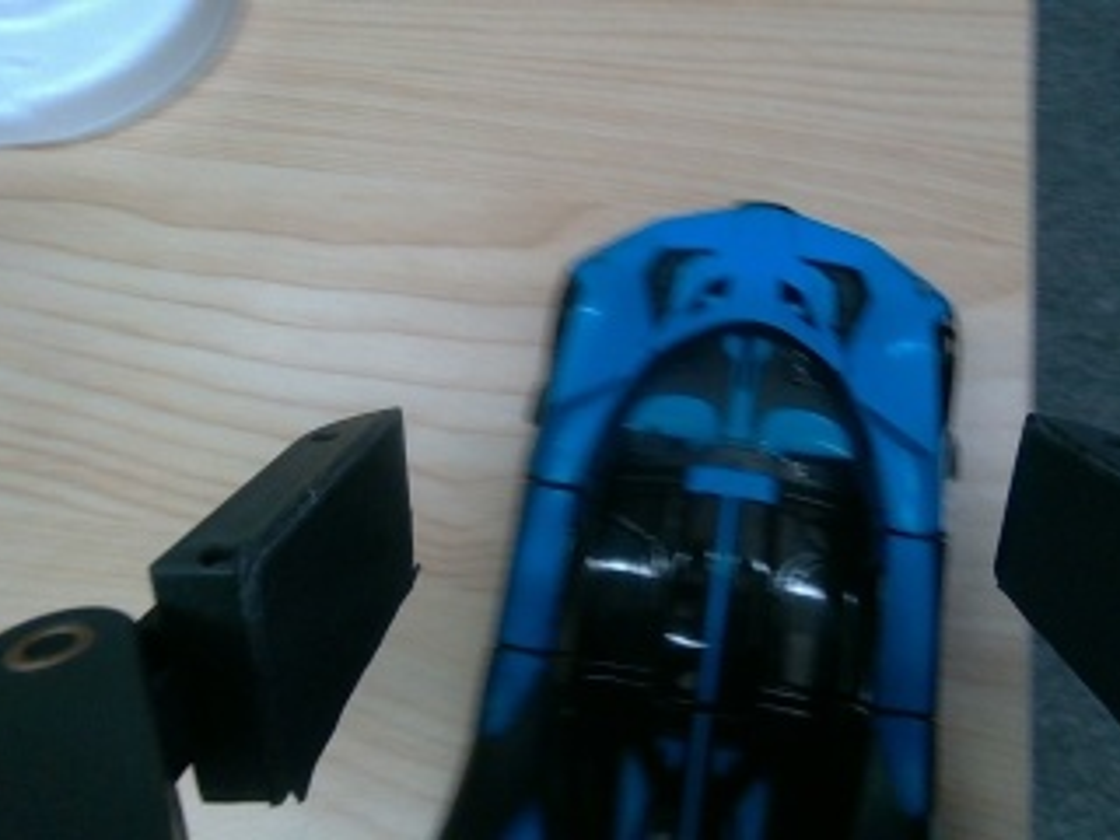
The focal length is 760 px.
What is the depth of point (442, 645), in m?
0.133
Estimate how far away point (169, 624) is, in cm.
6.4
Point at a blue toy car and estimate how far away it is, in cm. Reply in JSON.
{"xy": [708, 701], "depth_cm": 10.2}
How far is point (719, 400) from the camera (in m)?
0.119
